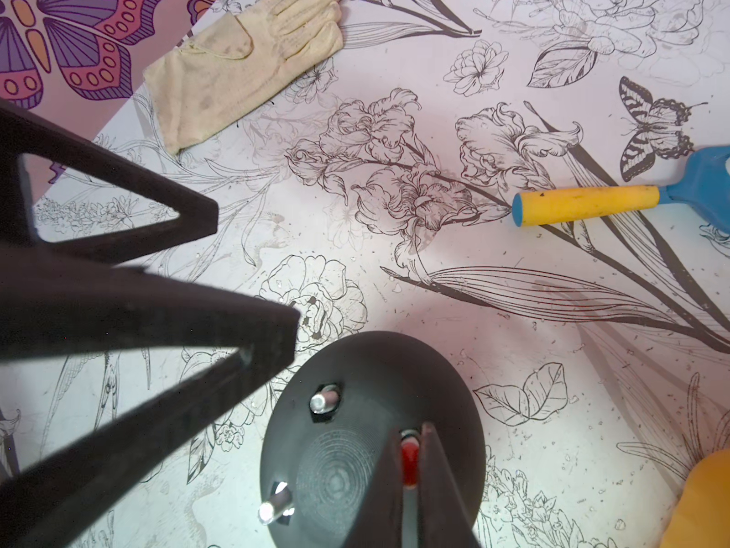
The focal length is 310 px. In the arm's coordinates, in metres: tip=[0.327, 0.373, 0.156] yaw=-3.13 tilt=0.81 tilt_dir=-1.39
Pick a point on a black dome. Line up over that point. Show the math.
Black dome: pixel (339, 479)
Where the gripper would land: (443, 409)
Error right in the image ≈ -0.031 m
Error up in the image ≈ -0.016 m
Image right, in the arm's axes = (cos(yaw), sin(yaw)) = (cos(-3.13), sin(-3.13)) = (-1.000, -0.012)
Image up, in the arm's axes = (-sin(yaw), cos(yaw)) = (0.012, -1.000)
Move = error right × image right + error up × image up = -0.031 × (-1.000, -0.012) + (-0.016) × (0.012, -1.000) = (0.031, 0.016) m
Target = tip + move = (0.327, 0.373) + (0.031, 0.016) = (0.358, 0.389) m
Length of the move = √(0.031² + 0.016²) = 0.035 m
Lined up before the move (within 0.02 m)? 0.035 ≥ 0.02, so no
